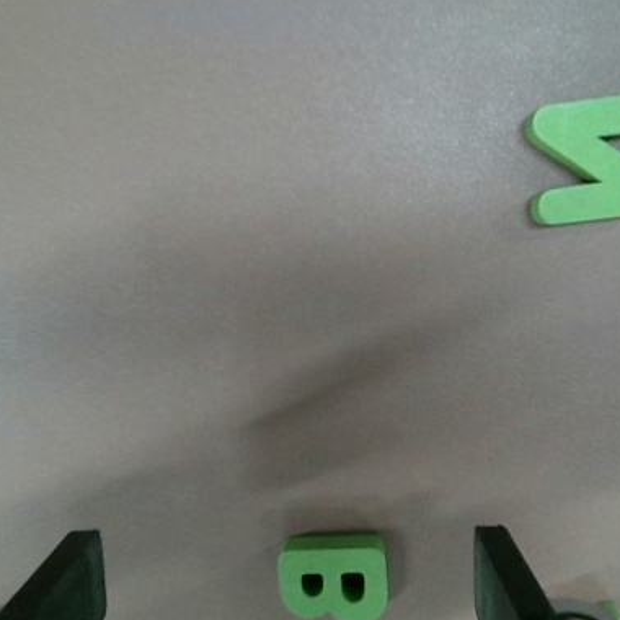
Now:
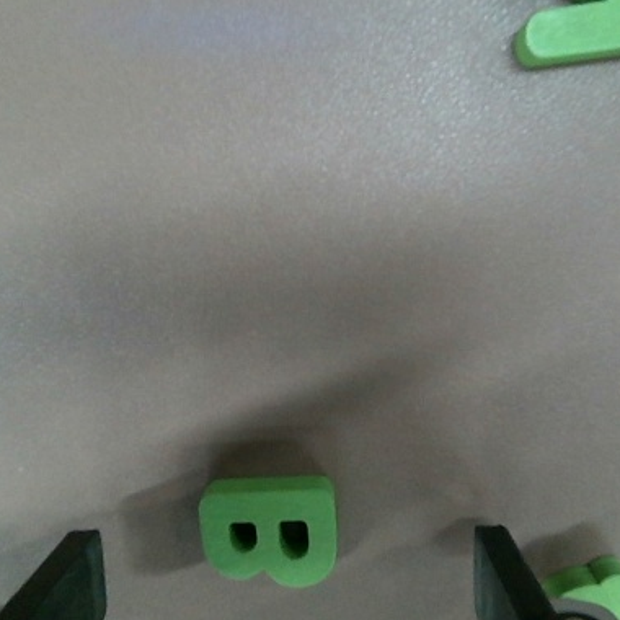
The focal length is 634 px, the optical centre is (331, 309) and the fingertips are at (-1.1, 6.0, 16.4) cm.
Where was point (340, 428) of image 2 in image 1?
[388, 494]
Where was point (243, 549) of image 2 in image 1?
[312, 594]
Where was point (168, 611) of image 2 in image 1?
out of view
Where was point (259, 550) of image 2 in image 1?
[325, 596]
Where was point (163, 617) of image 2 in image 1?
out of view
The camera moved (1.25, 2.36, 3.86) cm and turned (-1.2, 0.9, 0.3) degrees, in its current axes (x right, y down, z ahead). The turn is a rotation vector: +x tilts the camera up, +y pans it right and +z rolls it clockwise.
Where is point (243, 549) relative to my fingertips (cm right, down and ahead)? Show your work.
Same point in image 1: (312, 594)
Lens distortion: small
With the camera's turn undone = (312, 594) rotated by (1.2, -0.9, -0.3) degrees = (304, 578)
Parallax in x = 304 − 243 = 61 px
Pixels from centre = 304 − 331 = -27 px
Depth = (focal length × move right − pixels from centre × move ahead) ÷ parallax = (634 × 1.25 − (-27) × 3.86) ÷ 61 = (792.5 − (-104.22)) ÷ 61 = 896.72 ÷ 61 = 14.7 cm
Right of the camera = (x − centre x) × depth ÷ focal length = (243 − 331) × 14.7 ÷ 634 = -2.0 cm
Down from the camera = (y − centre y) × depth ÷ focal length = (549 − 309) × 14.7 ÷ 634 = 5.6 cm
Offset = (right, down, depth) − fingertips = (-2.0, 5.6, 14.7) − (-1.1, 6.0, 16.4) = (-0.9, -0.4, -1.7) cm
Would closing now pinch that exact spot? yes
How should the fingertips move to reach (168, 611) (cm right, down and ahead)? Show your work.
Same point in image 1: out of view, so can't triangulate
Depth by eye ≈ 15.6 cm
Right of the camera = (x − centre x) × depth ÷ focal length = (168 − 331) × 15.6 ÷ 634 = -4.0 cm
Down from the camera = (y − centre y) × depth ÷ focal length = (611 − 309) × 15.6 ÷ 634 = 7.4 cm
Offset = (right, down, depth) − fingertips = (-4.0, 7.4, 15.6) − (-1.1, 6.0, 16.4) = (-2.9, 1.4, -0.8) cm
Would closing now pinch that exact spot? maybe
